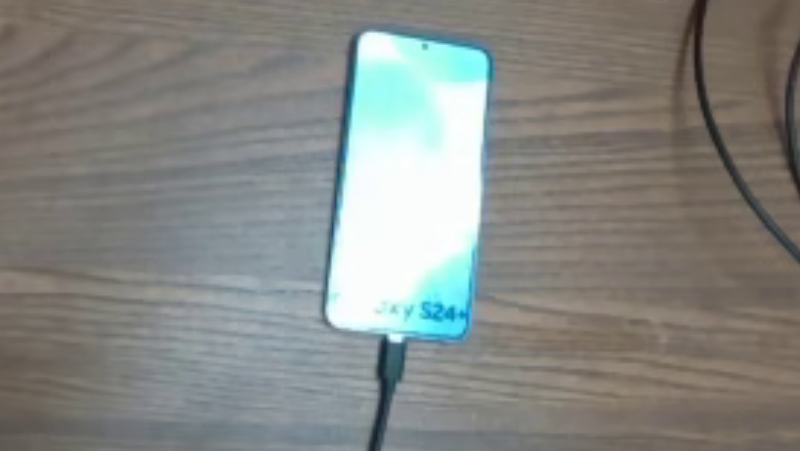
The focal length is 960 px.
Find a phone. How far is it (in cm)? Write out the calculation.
Pixel: (411, 174)
Opposite edges: (395, 334), (428, 40)
Size in the image = √((428 − 395)² + (334 − 40)²) = 296 px
True size ≈ 15.5 cm
Distance = focal length × true size / size in the image = 960 × 15.5 / 296 = 50.3 cm
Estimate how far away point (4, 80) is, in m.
0.466
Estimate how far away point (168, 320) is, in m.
0.470
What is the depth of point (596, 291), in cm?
51.5
